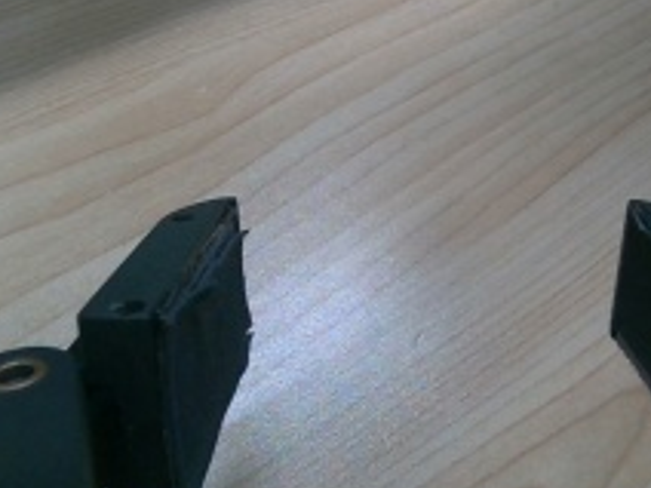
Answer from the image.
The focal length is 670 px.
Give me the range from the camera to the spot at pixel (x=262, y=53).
The camera is 191 millimetres from the spot at pixel (x=262, y=53).
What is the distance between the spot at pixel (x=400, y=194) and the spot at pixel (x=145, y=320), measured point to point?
About 107 millimetres apart.
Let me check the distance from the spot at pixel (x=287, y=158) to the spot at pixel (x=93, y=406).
Around 106 millimetres.
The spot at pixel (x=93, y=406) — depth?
It's roughly 78 millimetres from the lens.
